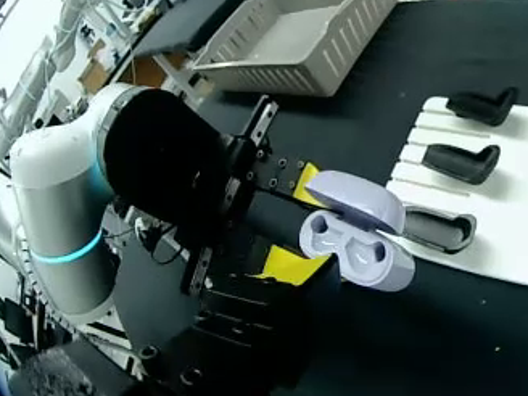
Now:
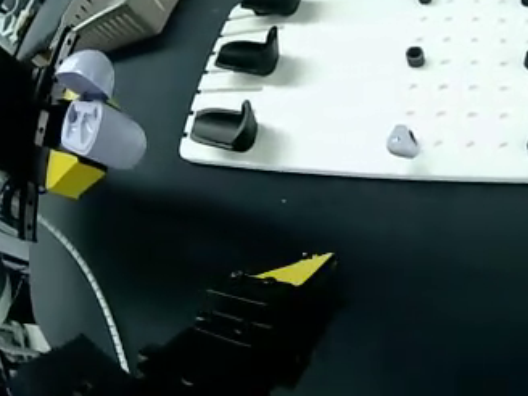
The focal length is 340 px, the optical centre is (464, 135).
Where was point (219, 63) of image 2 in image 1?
[426, 162]
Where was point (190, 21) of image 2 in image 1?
[369, 95]
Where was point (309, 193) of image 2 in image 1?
[511, 300]
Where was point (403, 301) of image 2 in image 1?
out of view
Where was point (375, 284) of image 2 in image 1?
out of view
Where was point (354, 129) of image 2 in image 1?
out of view
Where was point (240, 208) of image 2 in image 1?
[434, 300]
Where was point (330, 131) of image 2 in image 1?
out of view
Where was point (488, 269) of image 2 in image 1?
out of view
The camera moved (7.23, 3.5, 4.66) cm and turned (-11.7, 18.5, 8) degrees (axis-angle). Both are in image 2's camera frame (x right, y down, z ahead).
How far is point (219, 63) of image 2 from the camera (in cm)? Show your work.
In image 1: (426, 162)
Lens distortion: too large to triangulate
Estimated depth ≈ 21.0 cm
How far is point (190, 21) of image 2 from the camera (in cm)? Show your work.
In image 1: (369, 95)
Lens distortion: too large to triangulate
Estimated depth ≈ 27.8 cm
